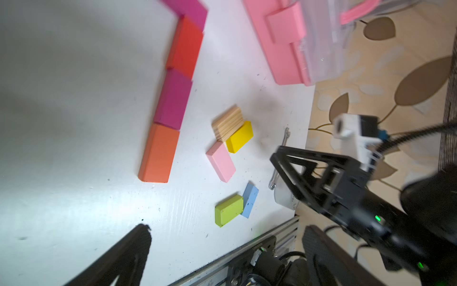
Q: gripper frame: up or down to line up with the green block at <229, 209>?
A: down
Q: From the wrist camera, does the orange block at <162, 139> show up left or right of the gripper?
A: left
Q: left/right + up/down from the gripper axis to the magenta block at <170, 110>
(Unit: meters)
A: 0.065 m to the left; 0.036 m up
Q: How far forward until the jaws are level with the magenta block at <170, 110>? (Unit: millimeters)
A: 115 mm
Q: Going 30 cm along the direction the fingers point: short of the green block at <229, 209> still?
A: no
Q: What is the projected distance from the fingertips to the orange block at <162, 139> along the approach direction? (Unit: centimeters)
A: 9.8 cm
